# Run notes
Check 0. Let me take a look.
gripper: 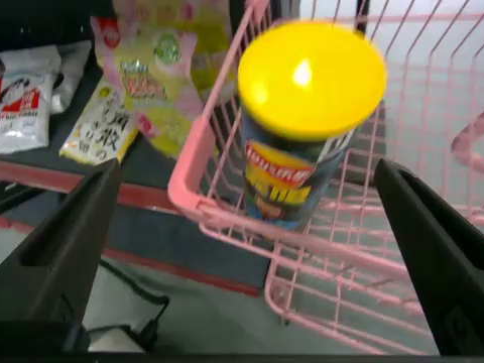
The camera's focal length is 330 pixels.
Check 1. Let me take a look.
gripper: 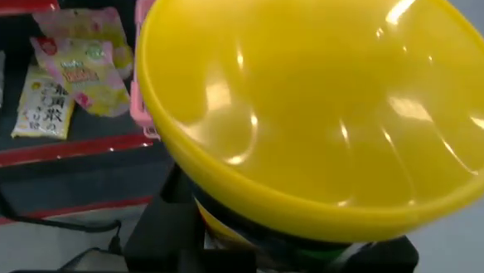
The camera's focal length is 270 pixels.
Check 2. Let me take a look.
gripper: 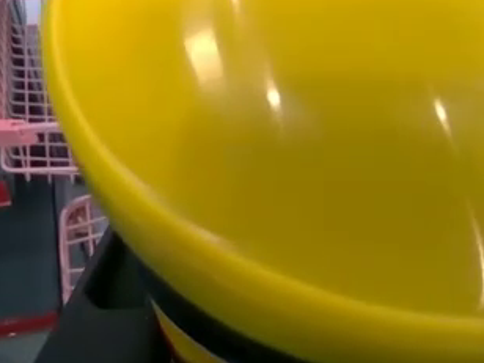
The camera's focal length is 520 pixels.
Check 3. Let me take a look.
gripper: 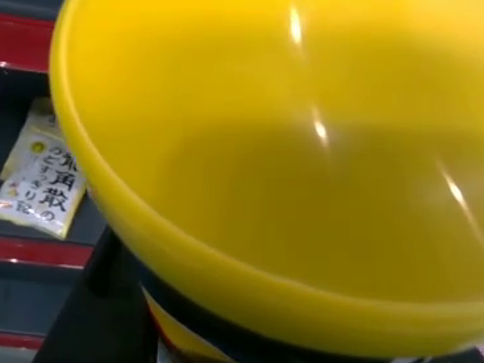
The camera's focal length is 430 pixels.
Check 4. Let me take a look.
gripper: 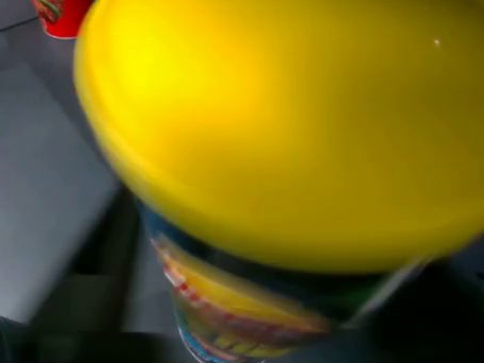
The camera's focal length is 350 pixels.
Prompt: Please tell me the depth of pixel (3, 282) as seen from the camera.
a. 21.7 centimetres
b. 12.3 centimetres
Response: a

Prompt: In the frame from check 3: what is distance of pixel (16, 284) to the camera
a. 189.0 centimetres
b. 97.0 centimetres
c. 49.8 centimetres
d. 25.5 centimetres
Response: b

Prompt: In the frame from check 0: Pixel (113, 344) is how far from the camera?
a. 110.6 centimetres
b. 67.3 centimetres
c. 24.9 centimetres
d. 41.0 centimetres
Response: b

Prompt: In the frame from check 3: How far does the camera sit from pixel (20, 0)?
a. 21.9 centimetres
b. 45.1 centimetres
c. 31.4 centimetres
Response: c

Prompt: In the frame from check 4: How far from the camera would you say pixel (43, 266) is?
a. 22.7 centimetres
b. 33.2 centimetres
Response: a

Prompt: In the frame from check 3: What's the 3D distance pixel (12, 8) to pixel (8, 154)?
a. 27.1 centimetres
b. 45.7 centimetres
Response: b

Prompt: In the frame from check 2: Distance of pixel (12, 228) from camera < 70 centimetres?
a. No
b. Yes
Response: a

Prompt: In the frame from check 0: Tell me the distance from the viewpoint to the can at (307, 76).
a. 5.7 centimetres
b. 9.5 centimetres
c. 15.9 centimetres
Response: c

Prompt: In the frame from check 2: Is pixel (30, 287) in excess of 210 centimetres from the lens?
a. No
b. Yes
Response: a

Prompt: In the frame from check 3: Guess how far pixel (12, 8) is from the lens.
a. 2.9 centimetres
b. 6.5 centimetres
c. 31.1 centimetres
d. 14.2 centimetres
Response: c

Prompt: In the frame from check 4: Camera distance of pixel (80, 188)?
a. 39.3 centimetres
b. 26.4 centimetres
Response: b

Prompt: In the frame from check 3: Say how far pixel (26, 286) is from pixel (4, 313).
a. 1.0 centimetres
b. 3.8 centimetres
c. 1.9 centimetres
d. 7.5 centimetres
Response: d

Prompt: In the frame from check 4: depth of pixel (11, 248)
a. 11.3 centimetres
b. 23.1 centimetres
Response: b

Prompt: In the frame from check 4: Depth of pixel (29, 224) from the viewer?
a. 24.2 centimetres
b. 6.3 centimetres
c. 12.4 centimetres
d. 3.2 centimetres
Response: a

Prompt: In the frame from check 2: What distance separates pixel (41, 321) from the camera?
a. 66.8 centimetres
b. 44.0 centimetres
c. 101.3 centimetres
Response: c

